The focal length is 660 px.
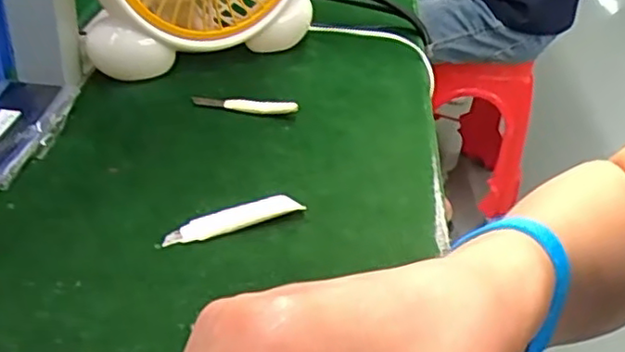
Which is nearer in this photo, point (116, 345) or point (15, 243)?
point (116, 345)

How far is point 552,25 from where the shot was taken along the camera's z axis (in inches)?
53.67

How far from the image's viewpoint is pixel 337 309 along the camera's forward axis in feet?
0.539

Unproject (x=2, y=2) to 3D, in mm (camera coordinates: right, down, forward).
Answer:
(-233, -131, 499)

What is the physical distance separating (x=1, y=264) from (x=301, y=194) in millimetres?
192

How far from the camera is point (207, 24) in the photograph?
65.6 centimetres

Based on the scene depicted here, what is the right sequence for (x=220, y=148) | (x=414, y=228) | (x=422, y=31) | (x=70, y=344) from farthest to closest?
(x=422, y=31) → (x=220, y=148) → (x=414, y=228) → (x=70, y=344)

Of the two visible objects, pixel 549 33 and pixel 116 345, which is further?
pixel 549 33

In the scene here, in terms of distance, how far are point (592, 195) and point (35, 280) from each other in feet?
1.002

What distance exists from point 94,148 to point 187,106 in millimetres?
90

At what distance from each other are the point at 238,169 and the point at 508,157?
1.209 meters

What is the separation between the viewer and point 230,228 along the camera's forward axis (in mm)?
419

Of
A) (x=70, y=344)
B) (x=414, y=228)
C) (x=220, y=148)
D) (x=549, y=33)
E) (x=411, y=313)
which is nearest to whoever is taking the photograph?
(x=411, y=313)

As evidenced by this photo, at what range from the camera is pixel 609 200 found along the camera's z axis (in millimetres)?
342

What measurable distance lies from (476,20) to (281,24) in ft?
2.699

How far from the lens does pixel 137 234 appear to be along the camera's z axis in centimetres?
41.5

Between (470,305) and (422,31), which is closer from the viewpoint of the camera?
(470,305)

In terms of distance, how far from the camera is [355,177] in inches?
18.97

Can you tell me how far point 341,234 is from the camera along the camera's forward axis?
1.407 ft

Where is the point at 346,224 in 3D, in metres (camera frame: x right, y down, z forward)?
(0.022, 0.032, 0.437)

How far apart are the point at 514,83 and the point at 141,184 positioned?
118.4 cm

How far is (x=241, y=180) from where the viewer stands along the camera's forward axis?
18.43 inches

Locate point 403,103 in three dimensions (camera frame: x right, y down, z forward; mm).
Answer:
(79, -63, 576)
